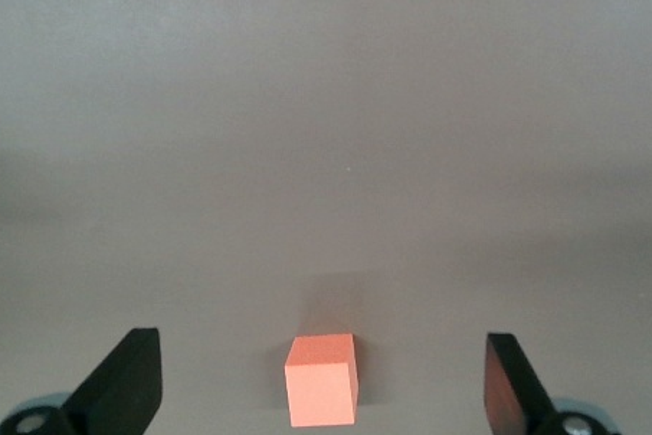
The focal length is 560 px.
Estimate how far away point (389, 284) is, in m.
0.562
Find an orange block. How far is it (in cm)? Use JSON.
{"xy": [321, 372], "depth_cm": 51.7}
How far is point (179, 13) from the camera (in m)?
0.531
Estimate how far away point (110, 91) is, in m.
0.545
